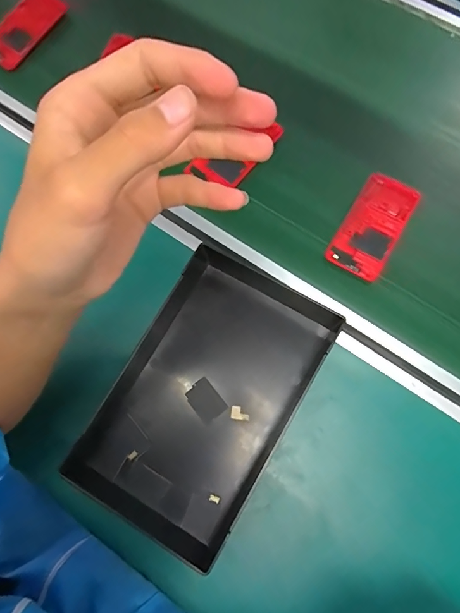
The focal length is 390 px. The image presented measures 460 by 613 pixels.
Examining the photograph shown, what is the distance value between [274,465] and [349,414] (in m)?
0.094

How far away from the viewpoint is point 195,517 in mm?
362

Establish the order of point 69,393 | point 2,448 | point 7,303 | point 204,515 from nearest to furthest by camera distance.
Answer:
point 7,303, point 2,448, point 204,515, point 69,393

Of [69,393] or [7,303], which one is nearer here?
[7,303]

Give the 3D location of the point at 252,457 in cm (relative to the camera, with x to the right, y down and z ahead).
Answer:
(2.3, 15.2, 38.0)

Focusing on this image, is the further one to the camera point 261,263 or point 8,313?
point 261,263

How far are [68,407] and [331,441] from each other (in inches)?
10.81

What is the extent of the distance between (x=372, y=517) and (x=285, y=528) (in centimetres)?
8.8

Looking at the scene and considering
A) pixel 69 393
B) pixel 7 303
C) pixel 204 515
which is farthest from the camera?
pixel 69 393

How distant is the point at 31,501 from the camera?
0.433 m

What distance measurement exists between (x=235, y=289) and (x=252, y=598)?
303 millimetres

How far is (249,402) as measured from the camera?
39.7 centimetres

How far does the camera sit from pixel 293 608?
1.149 feet

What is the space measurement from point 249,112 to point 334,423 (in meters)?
0.309

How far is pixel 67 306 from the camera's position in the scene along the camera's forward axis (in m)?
0.223

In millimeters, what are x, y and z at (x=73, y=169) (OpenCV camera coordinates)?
(-65, -57, 163)

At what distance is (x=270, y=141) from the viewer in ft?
0.687

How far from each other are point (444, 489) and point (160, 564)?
0.293 metres

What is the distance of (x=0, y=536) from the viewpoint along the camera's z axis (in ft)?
1.342

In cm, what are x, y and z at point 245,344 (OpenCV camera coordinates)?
(1.6, 4.0, 41.2)

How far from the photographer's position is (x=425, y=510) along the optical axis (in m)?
0.377

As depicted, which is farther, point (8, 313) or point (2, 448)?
point (2, 448)

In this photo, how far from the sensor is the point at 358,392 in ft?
1.300
